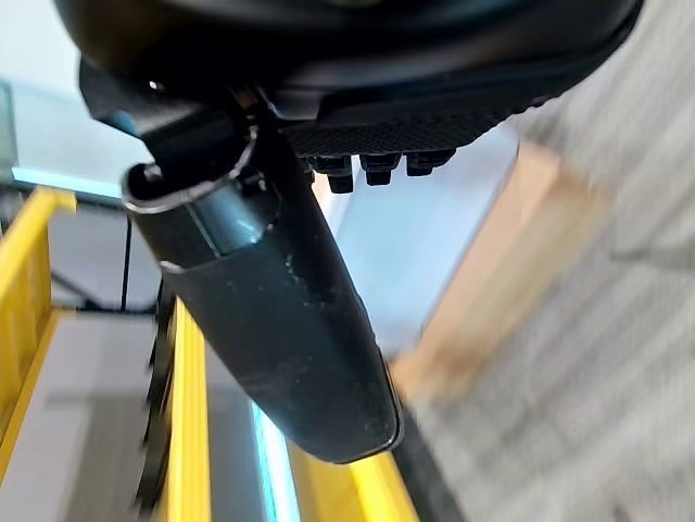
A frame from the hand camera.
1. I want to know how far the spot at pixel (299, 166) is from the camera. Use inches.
~2.5 inches
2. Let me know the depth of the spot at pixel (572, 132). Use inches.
~26.0 inches
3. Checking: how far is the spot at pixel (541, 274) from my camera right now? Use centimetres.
~54.7 centimetres
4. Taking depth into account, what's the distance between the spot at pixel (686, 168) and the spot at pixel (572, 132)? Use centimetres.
~21.6 centimetres
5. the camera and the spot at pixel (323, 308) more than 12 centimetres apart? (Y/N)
N
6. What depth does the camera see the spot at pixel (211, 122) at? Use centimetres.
~5.1 centimetres
